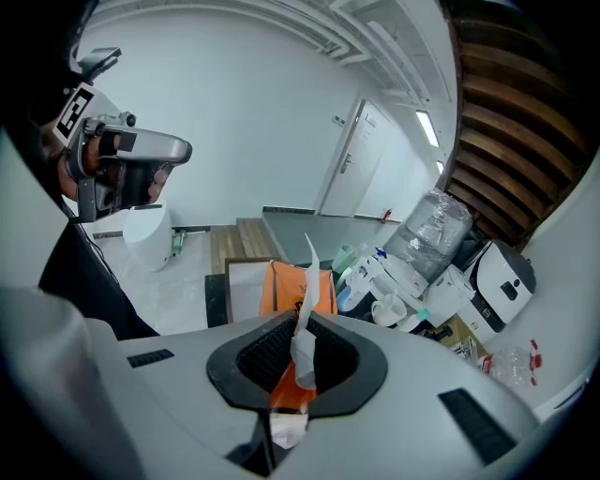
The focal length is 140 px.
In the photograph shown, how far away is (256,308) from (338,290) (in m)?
0.263

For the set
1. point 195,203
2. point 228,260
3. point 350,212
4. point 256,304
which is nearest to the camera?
point 228,260

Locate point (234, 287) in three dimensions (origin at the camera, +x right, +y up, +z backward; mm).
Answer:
(-157, -108, -314)

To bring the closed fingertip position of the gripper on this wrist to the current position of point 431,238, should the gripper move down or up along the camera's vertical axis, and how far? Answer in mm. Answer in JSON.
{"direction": "up", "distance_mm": 83}

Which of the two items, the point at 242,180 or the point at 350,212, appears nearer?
the point at 242,180

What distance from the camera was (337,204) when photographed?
8.044ft

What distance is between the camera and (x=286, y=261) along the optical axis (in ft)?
4.572

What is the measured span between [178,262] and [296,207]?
1.705m

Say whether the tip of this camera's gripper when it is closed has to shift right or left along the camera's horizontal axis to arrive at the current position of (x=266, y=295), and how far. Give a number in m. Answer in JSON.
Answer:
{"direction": "left", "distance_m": 0.025}

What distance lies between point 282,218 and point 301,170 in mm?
717

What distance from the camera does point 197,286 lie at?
1078mm

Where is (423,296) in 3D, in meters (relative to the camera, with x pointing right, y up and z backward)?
(0.841, -0.372, -0.754)

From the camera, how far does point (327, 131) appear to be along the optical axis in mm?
1561

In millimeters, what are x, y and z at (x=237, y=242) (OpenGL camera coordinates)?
(-760, -1, -1641)

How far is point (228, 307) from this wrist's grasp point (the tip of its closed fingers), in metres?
0.157

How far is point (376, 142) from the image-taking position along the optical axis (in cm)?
192.1

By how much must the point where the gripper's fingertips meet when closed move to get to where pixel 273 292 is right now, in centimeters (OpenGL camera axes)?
(-1.8, 0.6, -2.2)

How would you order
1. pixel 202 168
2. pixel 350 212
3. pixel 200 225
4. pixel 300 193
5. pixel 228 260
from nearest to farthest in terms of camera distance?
pixel 228 260
pixel 202 168
pixel 200 225
pixel 300 193
pixel 350 212

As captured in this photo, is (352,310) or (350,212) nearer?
(352,310)

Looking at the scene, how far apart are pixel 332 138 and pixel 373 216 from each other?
7.252 ft

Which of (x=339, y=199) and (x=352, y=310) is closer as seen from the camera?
(x=352, y=310)

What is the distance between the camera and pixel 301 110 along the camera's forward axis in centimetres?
127.4

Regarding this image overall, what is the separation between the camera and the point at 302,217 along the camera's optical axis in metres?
2.190

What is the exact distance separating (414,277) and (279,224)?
1.545m

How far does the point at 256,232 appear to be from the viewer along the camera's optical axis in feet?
5.554

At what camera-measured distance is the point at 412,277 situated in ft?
2.716

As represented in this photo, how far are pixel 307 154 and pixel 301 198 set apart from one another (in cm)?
64.0
